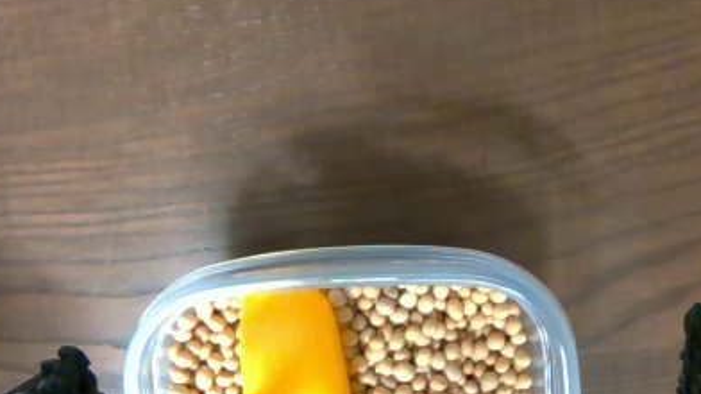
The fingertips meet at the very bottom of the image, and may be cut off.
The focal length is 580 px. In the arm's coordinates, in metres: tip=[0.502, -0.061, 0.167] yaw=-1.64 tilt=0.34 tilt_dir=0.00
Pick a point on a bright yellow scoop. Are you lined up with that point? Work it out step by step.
Bright yellow scoop: at (294, 371)
Spot straight below the gripper: (379, 252)
Error right in the image ≈ -0.028 m
Error up in the image ≈ -0.038 m
Image right, in the arm's axes = (cos(yaw), sin(yaw)) = (cos(-1.64), sin(-1.64)) = (-0.069, -0.998)
Image up, in the arm's axes = (-sin(yaw), cos(yaw)) = (0.998, -0.069)
Move = error right × image right + error up × image up = -0.028 × (-0.069, -0.998) + (-0.038) × (0.998, -0.069) = (-0.036, 0.031) m
Target = tip + move = (0.502, -0.061) + (-0.036, 0.031) = (0.466, -0.030) m
Length of the move = √((-0.036)² + 0.031²) = 0.048 m
Lined up (within 0.02 m)? 0.048 ≥ 0.02, so no
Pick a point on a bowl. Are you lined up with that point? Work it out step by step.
Bowl: at (313, 269)
Spot straight below the gripper: (379, 252)
Error right in the image ≈ -0.023 m
Error up in the image ≈ -0.006 m
Image right, in the arm's axes = (cos(yaw), sin(yaw)) = (cos(-1.64), sin(-1.64)) = (-0.069, -0.998)
Image up, in the arm's axes = (-sin(yaw), cos(yaw)) = (0.998, -0.069)
Move = error right × image right + error up × image up = -0.023 × (-0.069, -0.998) + (-0.006) × (0.998, -0.069) = (-0.004, 0.023) m
Target = tip + move = (0.502, -0.061) + (-0.004, 0.023) = (0.498, -0.038) m
Length of the move = √((-0.004)² + 0.023²) = 0.023 m
Lined up (within 0.02 m)? 0.023 ≥ 0.02, so no
